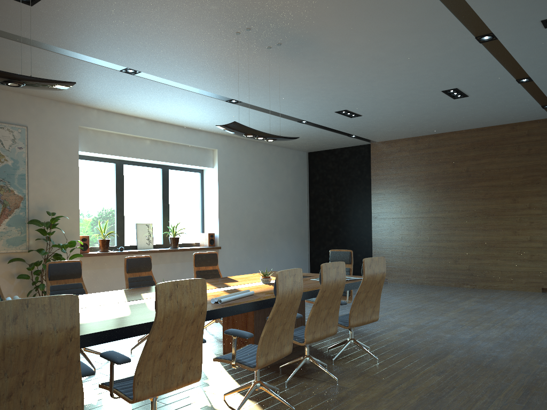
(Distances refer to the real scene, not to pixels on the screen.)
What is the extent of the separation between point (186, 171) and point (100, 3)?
6.42 meters

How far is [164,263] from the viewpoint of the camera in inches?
396

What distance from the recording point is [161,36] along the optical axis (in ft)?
18.2

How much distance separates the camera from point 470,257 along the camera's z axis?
1105cm

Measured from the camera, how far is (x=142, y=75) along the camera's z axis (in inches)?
273

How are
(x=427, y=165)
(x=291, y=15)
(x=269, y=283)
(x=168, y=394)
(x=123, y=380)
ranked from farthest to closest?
(x=427, y=165) → (x=269, y=283) → (x=291, y=15) → (x=168, y=394) → (x=123, y=380)

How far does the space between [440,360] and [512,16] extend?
381cm

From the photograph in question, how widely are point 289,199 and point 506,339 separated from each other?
8085 millimetres

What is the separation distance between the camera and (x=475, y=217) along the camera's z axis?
36.0ft

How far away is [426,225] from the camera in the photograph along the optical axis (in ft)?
38.4

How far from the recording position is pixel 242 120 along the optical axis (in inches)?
389

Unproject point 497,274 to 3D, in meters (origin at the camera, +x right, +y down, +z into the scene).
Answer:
(5.05, 1.07, 10.69)

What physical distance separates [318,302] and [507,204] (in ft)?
26.3

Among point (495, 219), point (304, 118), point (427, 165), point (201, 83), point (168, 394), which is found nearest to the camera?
point (168, 394)

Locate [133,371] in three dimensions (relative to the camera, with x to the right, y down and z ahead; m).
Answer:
(-1.43, 1.48, 4.83)

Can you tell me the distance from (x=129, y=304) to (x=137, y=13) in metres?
3.02

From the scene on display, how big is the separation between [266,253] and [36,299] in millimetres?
10284

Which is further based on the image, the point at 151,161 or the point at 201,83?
the point at 151,161

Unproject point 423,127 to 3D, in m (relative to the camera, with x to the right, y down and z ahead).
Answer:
(3.44, -2.27, 10.83)

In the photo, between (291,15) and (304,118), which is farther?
(304,118)

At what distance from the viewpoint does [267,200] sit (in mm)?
12589

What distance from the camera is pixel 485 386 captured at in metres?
4.24

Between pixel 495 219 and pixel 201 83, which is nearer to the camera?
pixel 201 83
